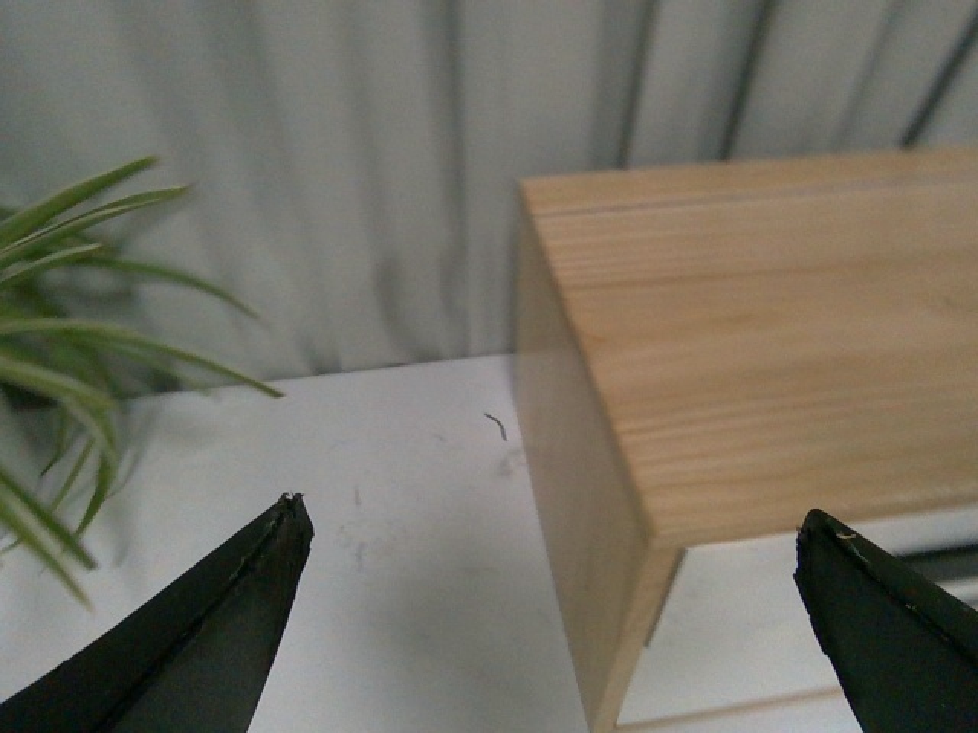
1. What is the depth value of the drawer near (749,335)? Answer in mm.
Along the camera's viewing axis, the drawer near (749,335) is 274mm out.
2. Tell me whether the drawer near (749,335) is left or right of the end effector.
Aligning the TCP with the drawer near (749,335) requires a shift to the right.
